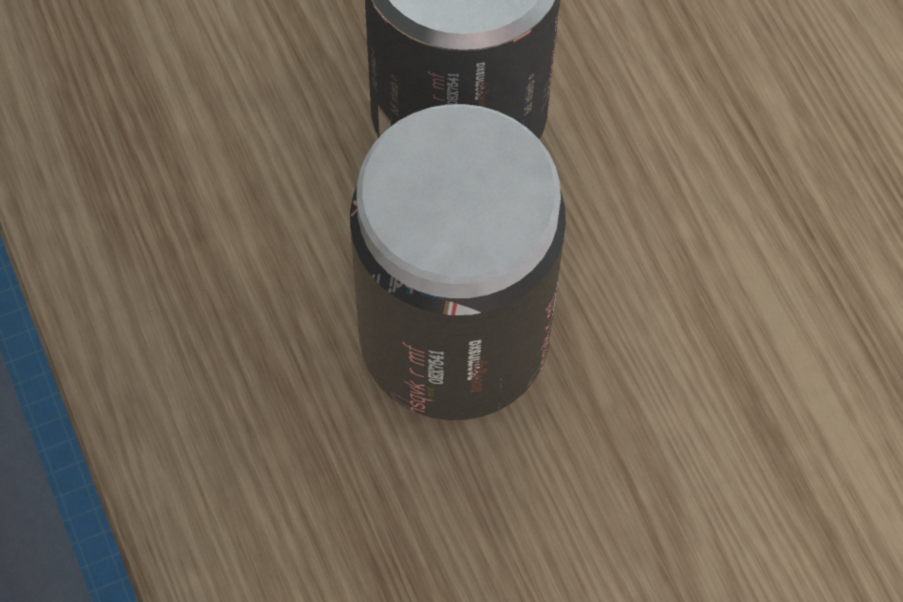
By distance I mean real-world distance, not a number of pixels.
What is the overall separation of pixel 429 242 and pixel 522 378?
0.106m

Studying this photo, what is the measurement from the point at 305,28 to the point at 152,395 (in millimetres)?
178

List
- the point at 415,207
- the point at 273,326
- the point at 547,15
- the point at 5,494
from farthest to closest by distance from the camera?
the point at 5,494, the point at 273,326, the point at 547,15, the point at 415,207

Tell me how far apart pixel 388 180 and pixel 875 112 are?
25.7cm

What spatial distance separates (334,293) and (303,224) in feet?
0.112

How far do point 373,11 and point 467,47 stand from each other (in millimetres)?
40

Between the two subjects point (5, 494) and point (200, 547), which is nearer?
point (200, 547)

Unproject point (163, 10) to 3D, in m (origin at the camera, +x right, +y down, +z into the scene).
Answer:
(-0.124, -0.125, 0.823)

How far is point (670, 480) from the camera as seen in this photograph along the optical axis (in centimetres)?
73.5

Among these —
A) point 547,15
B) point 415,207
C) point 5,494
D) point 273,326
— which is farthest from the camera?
point 5,494

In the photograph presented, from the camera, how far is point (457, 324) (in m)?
0.657

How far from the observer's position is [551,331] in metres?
0.761

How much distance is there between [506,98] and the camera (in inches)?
28.76

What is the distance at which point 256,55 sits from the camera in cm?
81.4

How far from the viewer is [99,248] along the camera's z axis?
0.774m

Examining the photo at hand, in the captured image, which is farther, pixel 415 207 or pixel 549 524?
pixel 549 524

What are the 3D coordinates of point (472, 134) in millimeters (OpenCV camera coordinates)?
(7, -57, 657)

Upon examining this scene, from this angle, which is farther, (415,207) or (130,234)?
(130,234)

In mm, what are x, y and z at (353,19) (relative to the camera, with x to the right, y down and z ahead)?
(-42, -121, 822)

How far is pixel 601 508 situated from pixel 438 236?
14.8 cm

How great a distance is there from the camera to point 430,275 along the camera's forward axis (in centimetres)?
63.5

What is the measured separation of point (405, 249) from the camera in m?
0.638

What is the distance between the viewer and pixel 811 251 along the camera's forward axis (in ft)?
2.550
